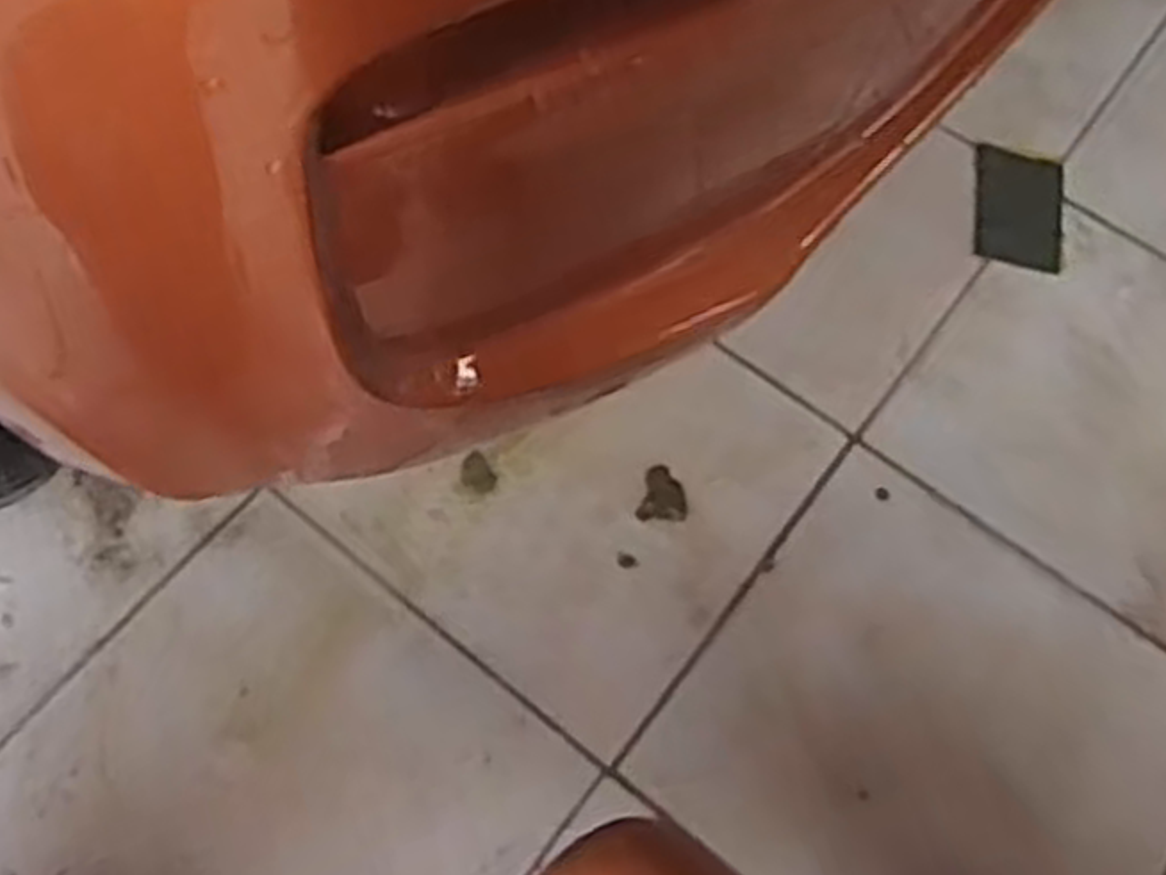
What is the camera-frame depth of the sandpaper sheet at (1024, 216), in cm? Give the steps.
Edges: (1018, 152), (1018, 267)
Physical size across the line of sight ≈ 9.3 cm
Apparent size = 267 - 152 = 115 px
Focal length ≈ 1370 px
Distance = focal length * physical size / apparent size = 1370 * 9.3 / 115 = 110.8 cm
